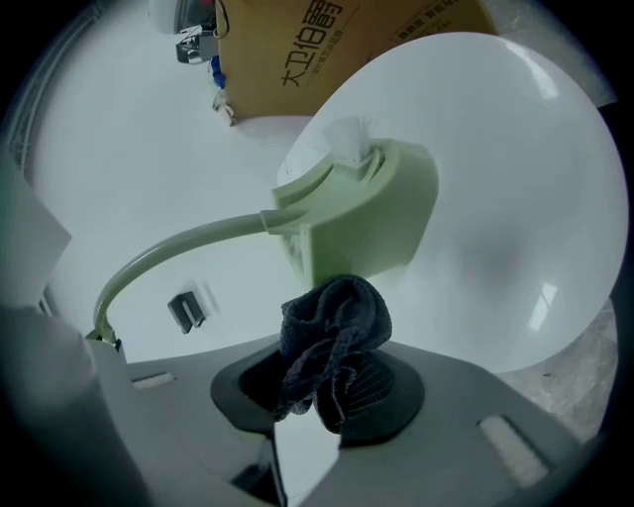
[request] From the viewpoint of this shot, is point x=262, y=138 under 130 cm away? True or false?
[reply] True
[request] What's the depth of point x=258, y=238 in this frame? Tell me briefly.
[reply] Maybe 65.8 cm.
[request] So which is further, point x=217, y=207 or point x=320, y=324? Tell me briefly.
[reply] Point x=217, y=207 is farther.
